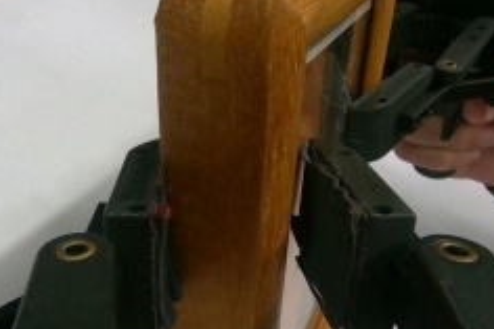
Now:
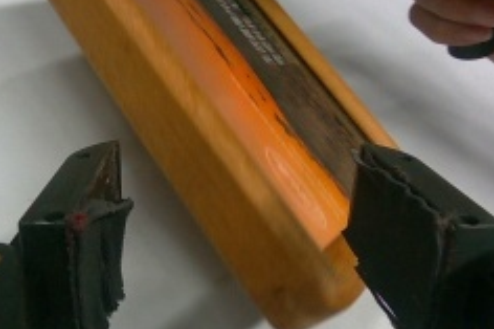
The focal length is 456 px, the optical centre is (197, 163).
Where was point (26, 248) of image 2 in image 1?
on the gripper
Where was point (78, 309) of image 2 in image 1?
on the gripper
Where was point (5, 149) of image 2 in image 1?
out of view
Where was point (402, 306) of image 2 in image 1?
on the gripper
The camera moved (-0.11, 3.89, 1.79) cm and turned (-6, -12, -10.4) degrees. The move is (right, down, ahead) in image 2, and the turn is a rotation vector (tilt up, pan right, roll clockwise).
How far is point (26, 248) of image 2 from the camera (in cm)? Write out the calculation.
In image 1: it moves with the camera, so can't triangulate
Depth: about 6.9 cm
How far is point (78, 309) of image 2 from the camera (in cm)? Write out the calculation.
In image 1: it moves with the camera, so can't triangulate
Depth: about 7.2 cm
